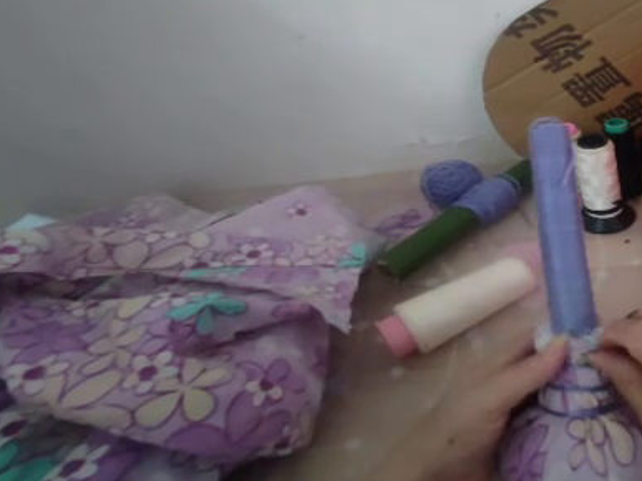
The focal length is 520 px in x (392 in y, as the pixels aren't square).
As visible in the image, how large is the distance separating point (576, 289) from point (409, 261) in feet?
0.75

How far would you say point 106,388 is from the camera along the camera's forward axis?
38.5cm

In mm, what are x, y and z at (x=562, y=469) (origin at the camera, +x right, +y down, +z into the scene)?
(111, 146, 270)

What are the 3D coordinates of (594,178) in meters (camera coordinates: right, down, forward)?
(0.235, -0.060, 0.446)

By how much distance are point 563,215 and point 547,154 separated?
5.0 centimetres

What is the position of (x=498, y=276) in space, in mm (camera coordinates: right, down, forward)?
(131, 46, 428)

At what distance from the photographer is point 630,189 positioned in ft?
1.65

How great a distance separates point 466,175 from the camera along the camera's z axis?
578 mm

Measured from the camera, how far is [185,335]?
0.39 m

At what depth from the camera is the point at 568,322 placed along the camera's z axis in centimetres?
29.3

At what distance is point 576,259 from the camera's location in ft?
0.97

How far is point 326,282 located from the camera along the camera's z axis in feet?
1.58

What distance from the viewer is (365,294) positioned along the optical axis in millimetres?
543

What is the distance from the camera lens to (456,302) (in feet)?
1.39
